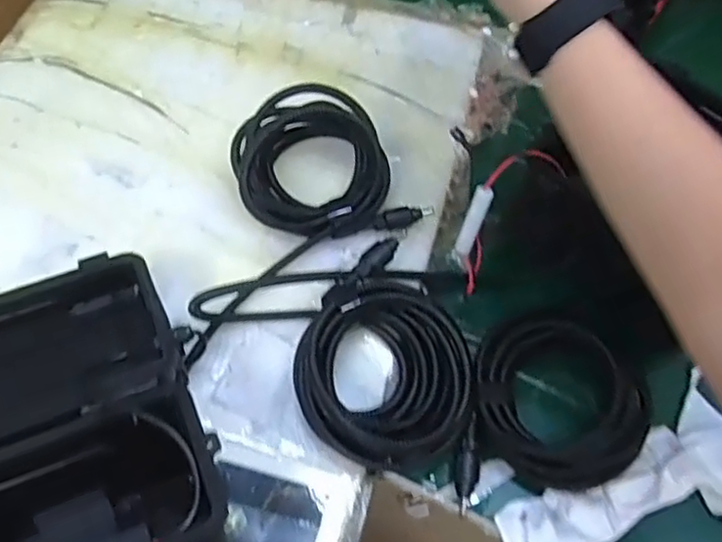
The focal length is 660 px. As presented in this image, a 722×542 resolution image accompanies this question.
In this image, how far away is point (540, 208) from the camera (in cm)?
47.3

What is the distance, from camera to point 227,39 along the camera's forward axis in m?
0.621

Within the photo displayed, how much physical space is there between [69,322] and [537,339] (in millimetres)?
321

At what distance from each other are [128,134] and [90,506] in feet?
1.008

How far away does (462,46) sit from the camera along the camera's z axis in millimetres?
632

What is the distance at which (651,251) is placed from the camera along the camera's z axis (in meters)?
0.370

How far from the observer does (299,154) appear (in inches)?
21.62

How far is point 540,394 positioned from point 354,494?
0.496 ft

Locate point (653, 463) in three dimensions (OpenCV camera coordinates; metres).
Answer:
(0.196, 0.129, 0.445)

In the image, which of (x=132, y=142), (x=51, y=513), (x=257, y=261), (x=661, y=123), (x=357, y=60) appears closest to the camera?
(x=661, y=123)

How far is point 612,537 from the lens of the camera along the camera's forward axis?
1.404 feet

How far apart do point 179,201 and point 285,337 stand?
0.150 m

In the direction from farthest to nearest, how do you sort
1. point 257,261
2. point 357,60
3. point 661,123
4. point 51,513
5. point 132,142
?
1. point 357,60
2. point 132,142
3. point 257,261
4. point 51,513
5. point 661,123

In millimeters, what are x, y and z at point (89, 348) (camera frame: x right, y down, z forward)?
(-182, 52, 444)

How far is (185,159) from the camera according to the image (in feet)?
1.811

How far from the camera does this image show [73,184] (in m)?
0.533

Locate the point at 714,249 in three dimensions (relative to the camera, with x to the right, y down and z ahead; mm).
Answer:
(182, -11, 342)

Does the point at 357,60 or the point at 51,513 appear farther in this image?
the point at 357,60

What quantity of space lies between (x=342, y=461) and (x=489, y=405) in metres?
0.105

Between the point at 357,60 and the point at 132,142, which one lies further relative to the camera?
the point at 357,60

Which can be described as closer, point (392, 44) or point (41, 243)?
point (41, 243)

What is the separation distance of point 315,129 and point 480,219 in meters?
0.159

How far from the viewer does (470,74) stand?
61.4 centimetres
